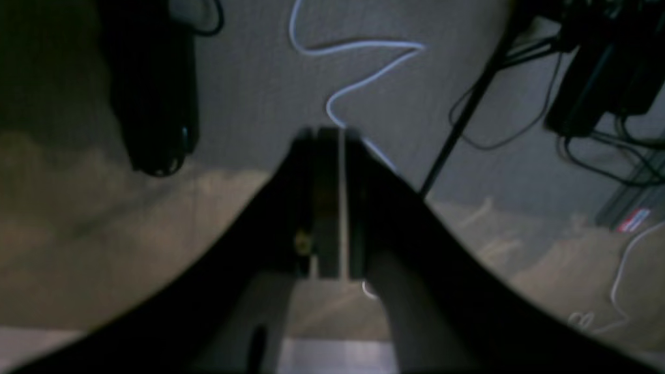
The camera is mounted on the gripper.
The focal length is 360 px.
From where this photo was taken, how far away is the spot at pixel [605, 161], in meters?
About 0.292 meters.
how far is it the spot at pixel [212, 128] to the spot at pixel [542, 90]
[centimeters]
22.8 centimeters
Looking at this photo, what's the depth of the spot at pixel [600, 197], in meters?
Roughly 0.316 meters from the viewpoint.
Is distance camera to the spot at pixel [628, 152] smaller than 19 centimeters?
no
